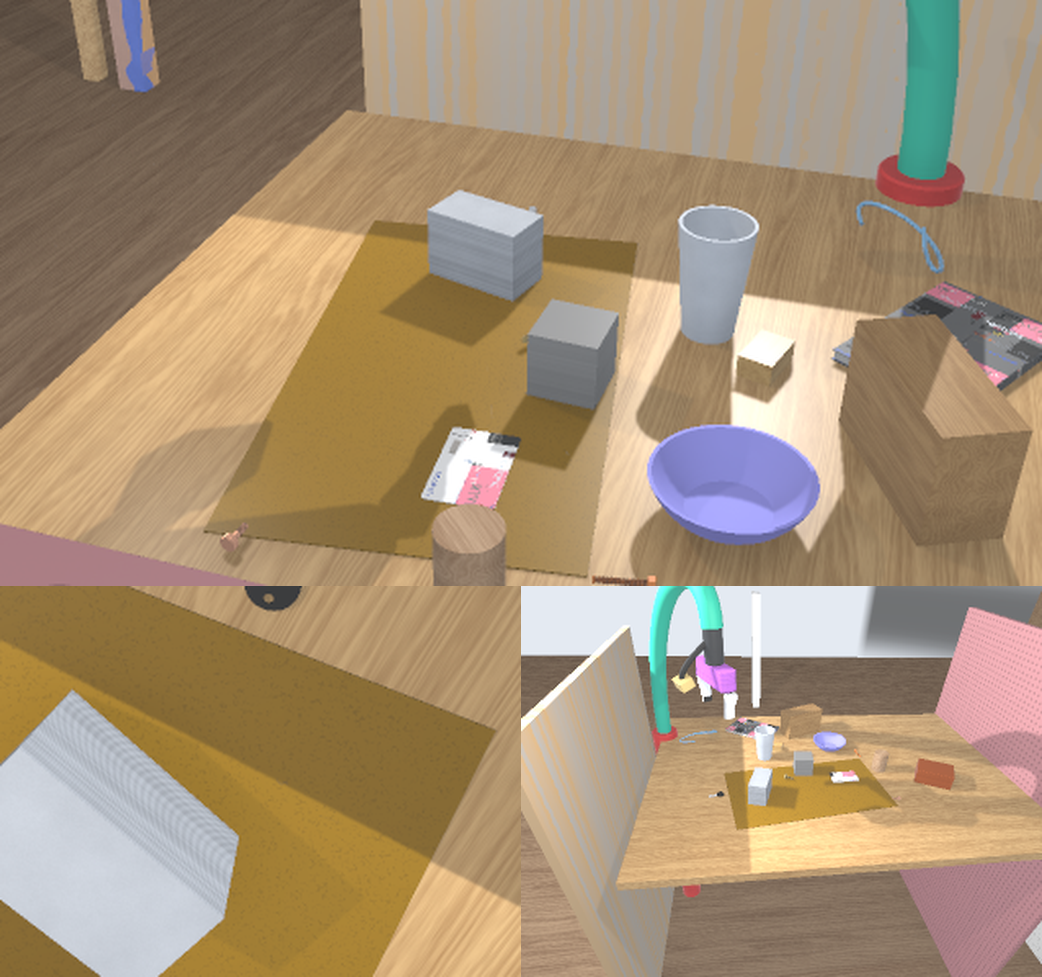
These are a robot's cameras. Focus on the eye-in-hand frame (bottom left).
which is deeper the block @ (95, 847) or the surface at (386, 837)
[A] the block @ (95, 847)
[B] the surface at (386, 837)
[B] the surface at (386, 837)

which is deeper the surface at (427, 610) or the surface at (450, 974)
[A] the surface at (450, 974)
[B] the surface at (427, 610)
[A] the surface at (450, 974)

What's the z-distance of the surface at (478, 946) from the camera?
[A] 77.1 cm
[B] 38.4 cm
[C] 19.2 cm
[D] 9.5 cm
[B] 38.4 cm

From the camera, how far is the surface at (330, 921)?
[A] 38.2 cm
[B] 54.8 cm
[C] 78.8 cm
[A] 38.2 cm

From the surface at (478, 946), how far is the surface at (427, 610)?
[A] 7.3 cm
[B] 10.8 cm
[C] 23.9 cm
[D] 16.1 cm
[D] 16.1 cm

From where this photo was taken, how far away is the surface at (246, 867)?
[A] 26.4 cm
[B] 18.7 cm
[C] 37.3 cm
[C] 37.3 cm

What depth would a depth sensor at the camera report for the surface at (324, 770)?
[A] 55.6 cm
[B] 35.3 cm
[B] 35.3 cm

